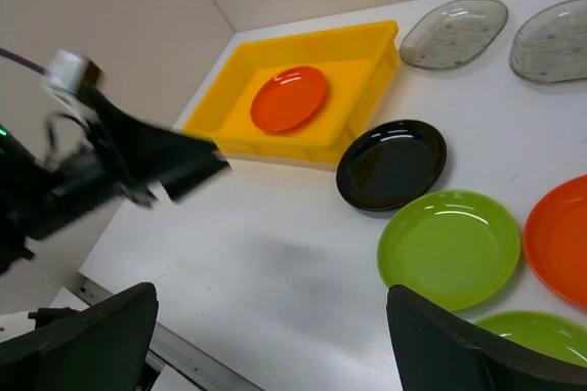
Question: Which way should the orange plate @ 564,227 slide to get farther from the centre of the photo, right or left?
Answer: right

Question: Pulling the orange plate @ 564,227 toward the side edge of the photo it's farthest from: right or left?
Answer: left

